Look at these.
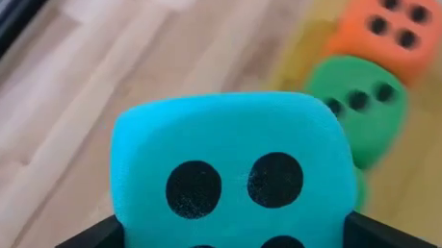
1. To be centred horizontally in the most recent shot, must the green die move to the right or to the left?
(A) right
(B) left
B
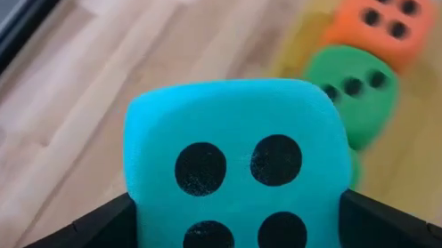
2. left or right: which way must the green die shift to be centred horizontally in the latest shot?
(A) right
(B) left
B
